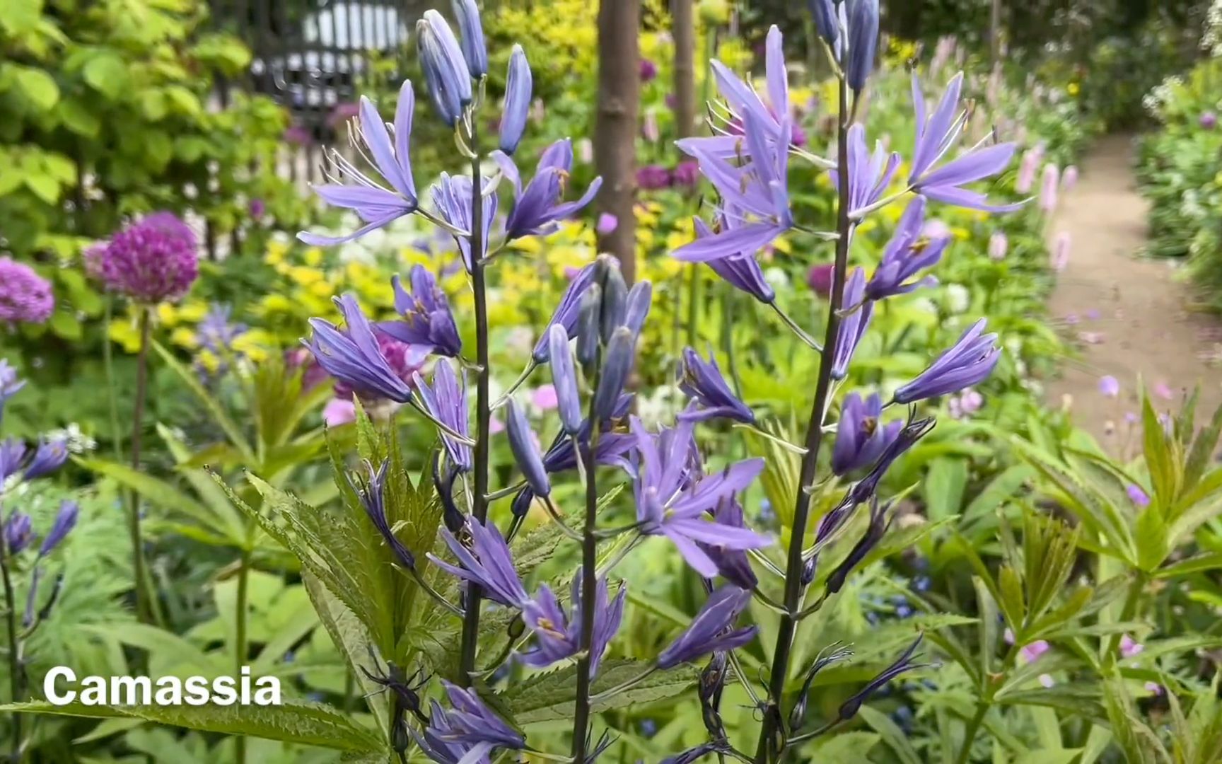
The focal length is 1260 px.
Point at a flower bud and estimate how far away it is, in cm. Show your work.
Location: (443, 67)
Edge pixels: (428, 11), (456, 122)
Apparent size = √((456 − 428)² + (122 − 11)²) = 114 px
True size ≈ 4.4 cm
Depth = focal length × true size ÷ apparent size = 1260 × 4.4 ÷ 114 = 48.6 cm
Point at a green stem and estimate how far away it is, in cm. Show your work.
Location: (483, 402)
Edge pixels: (468, 681), (478, 124)
Apparent size = √((478 − 468)² + (681 − 124)²) = 557 px
True size ≈ 21.4 cm
Depth = focal length × true size ÷ apparent size = 1260 × 21.4 ÷ 557 = 48.4 cm
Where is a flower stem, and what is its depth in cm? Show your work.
Location: (809, 460)
Edge pixels: (765, 763), (844, 83)
Apparent size = √((844 − 765)² + (763 − 83)²) = 685 px
True size ≈ 26.4 cm
Depth = focal length × true size ÷ apparent size = 1260 × 26.4 ÷ 685 = 48.6 cm
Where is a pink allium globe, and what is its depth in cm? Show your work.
Location: (148, 259)
Edge pixels: (88, 269), (196, 251)
Apparent size = √((196 − 88)² + (269 − 251)²) = 109 px
True size ≈ 9.4 cm
Depth = focal length × true size ÷ apparent size = 1260 × 9.4 ÷ 109 = 108.7 cm
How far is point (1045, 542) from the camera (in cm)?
77.2
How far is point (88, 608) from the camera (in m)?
0.996
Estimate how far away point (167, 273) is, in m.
1.082
